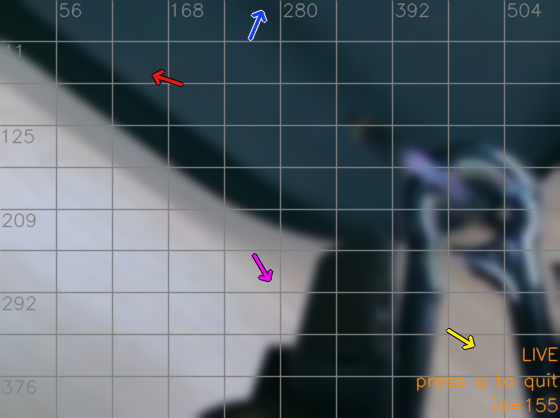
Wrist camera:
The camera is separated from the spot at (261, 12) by 265 mm.
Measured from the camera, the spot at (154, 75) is 270 mm away.
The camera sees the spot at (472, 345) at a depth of 258 mm.
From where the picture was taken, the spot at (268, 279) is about 266 mm away.
